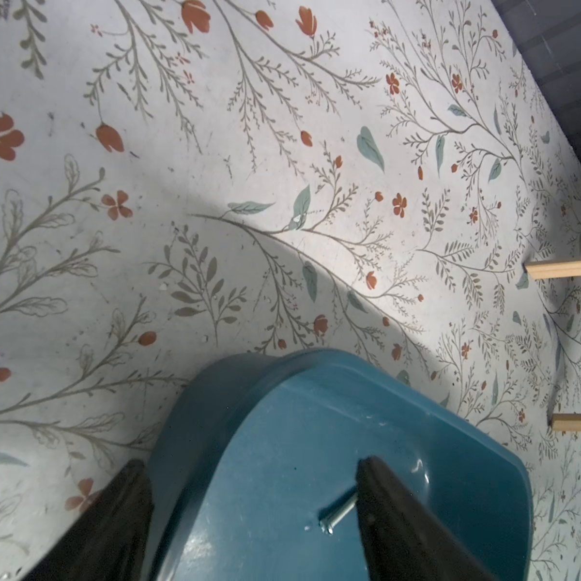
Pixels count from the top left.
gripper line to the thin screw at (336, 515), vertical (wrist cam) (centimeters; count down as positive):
10.5
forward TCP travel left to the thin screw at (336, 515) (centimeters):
5.1
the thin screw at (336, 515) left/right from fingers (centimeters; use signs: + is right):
5.0
